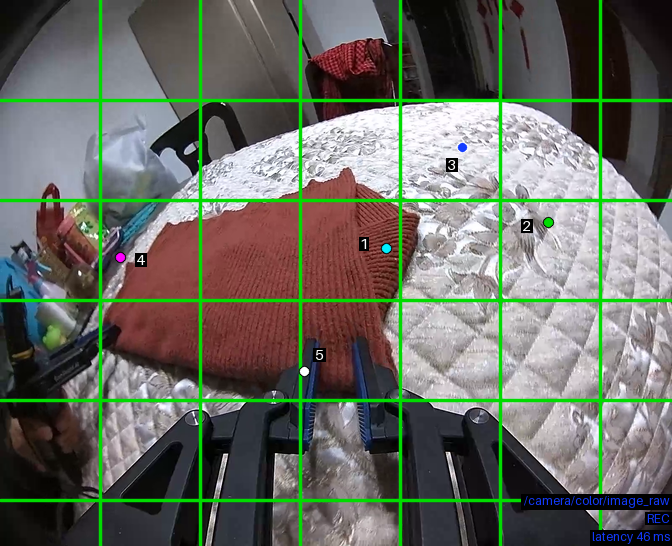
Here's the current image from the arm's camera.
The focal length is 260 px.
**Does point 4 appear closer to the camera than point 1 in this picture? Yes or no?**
no

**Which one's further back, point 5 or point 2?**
point 2

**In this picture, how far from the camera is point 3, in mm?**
~246 millimetres

